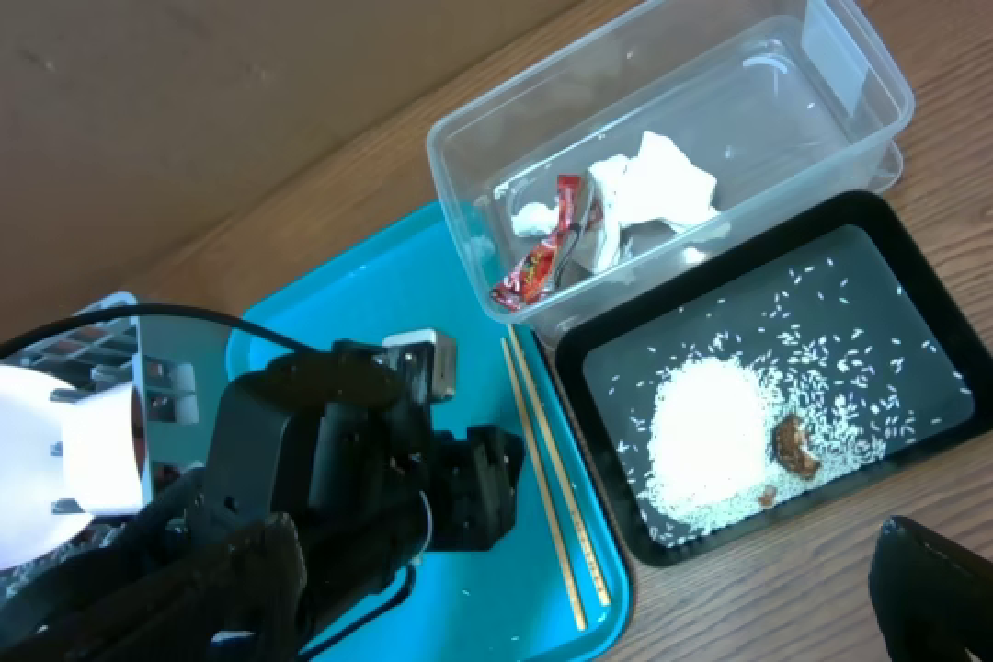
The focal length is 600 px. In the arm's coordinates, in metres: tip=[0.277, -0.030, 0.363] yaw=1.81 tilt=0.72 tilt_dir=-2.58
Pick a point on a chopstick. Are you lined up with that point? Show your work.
Chopstick: pixel (525, 420)
Where the gripper would land if lowered straight down: (720, 495)
Offset right in the image ~ -0.158 m
Offset up in the image ~ 0.059 m
Image right, in the arm's axes = (cos(yaw), sin(yaw)) = (cos(1.81), sin(1.81)) = (-0.237, 0.972)
Image up, in the arm's axes = (-sin(yaw), cos(yaw)) = (-0.972, -0.237)
Move = offset right * image right + offset up * image up = -0.158 * (-0.237, 0.972) + 0.059 * (-0.972, -0.237) = (-0.020, -0.168) m
New position = tip + move = (0.277, -0.030) + (-0.020, -0.168) = (0.257, -0.198) m
Distance to move = sqrt((-0.020)**2 + (-0.168)**2) = 0.169 m
Lined up (within 0.02 m)? 0.169 >= 0.02, so no
